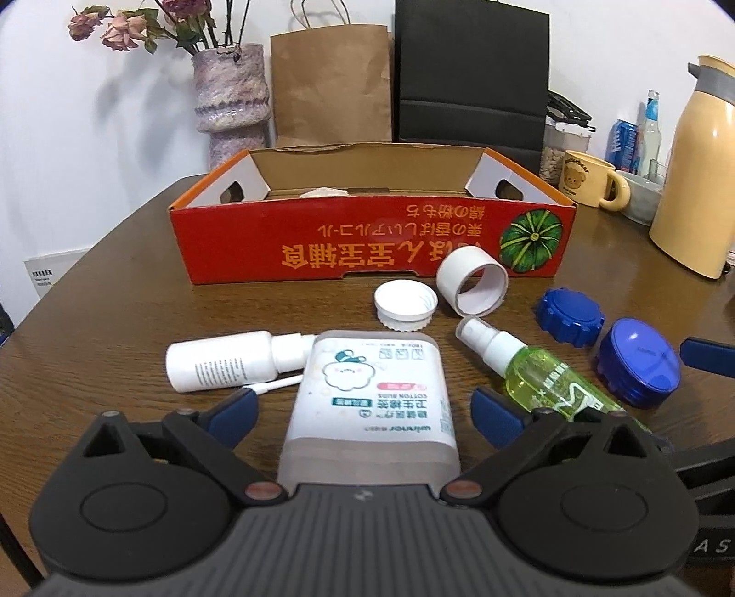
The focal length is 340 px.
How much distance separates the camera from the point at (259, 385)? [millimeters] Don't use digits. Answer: one hundred seventy-nine millimetres
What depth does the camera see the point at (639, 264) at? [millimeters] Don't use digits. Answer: three hundred sixteen millimetres
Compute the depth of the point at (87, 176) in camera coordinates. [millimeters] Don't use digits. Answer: six hundred five millimetres
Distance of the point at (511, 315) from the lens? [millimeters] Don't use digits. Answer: two hundred forty millimetres
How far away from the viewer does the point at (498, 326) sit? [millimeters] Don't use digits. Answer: two hundred thirty millimetres
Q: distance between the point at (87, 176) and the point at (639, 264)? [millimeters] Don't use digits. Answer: one thousand one hundred eight millimetres
